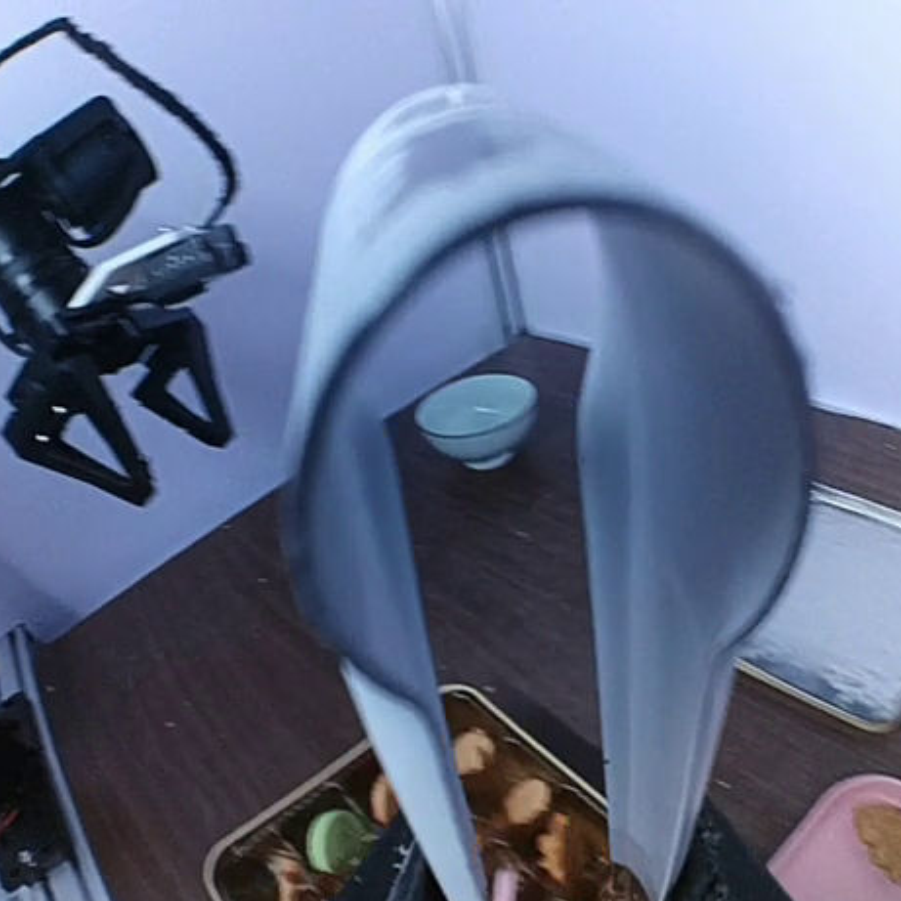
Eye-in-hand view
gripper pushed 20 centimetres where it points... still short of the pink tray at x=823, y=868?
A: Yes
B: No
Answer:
B: No
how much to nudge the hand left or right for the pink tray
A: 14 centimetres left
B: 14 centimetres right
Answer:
B: 14 centimetres right
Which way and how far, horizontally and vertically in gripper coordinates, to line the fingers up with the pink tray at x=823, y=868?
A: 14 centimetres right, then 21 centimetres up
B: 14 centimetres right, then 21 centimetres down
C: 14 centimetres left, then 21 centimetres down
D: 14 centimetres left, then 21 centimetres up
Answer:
B: 14 centimetres right, then 21 centimetres down
